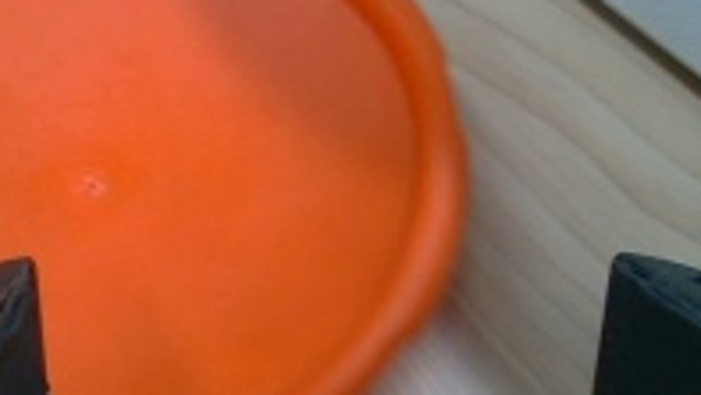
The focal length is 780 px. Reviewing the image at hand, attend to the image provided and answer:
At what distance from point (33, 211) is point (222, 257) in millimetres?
42

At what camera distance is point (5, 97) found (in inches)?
6.58

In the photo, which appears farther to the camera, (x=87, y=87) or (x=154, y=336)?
(x=87, y=87)

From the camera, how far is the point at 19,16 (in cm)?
17.9

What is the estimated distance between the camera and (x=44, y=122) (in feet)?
0.540

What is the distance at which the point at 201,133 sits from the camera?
0.165m

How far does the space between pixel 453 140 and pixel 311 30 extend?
4.4cm

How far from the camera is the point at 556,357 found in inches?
5.83

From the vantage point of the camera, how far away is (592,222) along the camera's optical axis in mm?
164

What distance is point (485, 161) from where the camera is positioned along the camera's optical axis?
0.171m

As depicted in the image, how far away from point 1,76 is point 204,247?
2.64 inches

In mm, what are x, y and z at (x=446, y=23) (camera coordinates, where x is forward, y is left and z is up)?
(192, -22, 42)

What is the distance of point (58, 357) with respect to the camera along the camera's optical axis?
5.08 inches

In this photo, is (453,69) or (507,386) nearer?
(507,386)

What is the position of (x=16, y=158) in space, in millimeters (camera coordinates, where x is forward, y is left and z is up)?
(159, 72, 9)

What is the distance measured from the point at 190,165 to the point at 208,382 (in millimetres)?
52

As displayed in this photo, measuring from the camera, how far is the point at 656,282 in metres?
0.089

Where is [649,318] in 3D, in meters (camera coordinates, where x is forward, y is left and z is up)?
(0.088, -0.032, -0.013)

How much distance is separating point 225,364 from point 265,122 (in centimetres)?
5.9

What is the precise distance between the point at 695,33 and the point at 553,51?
0.095 feet

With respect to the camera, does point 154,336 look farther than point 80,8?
No
